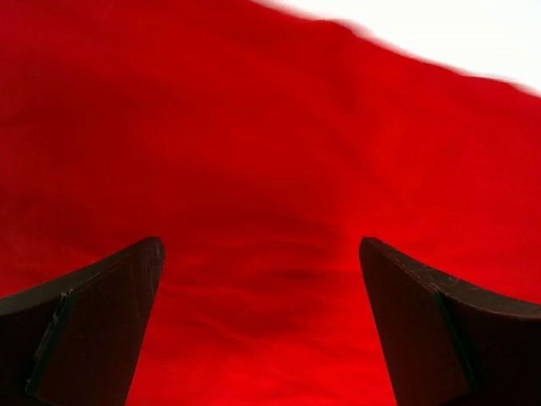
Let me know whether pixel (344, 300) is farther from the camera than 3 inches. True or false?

True.

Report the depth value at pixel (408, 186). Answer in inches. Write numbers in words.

Seven inches.

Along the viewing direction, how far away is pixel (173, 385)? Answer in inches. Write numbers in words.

Seven inches.

